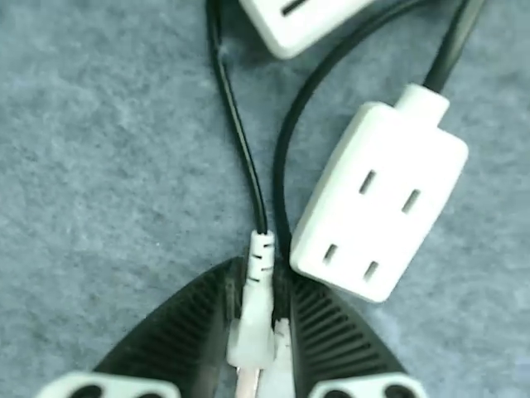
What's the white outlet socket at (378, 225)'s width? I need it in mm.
31 mm.

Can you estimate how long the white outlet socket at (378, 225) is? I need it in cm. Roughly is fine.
5 cm.

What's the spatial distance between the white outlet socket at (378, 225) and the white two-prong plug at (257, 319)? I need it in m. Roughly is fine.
0.05 m.

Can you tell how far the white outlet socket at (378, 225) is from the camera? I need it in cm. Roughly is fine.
10 cm.

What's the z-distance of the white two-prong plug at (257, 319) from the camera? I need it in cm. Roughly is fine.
11 cm.

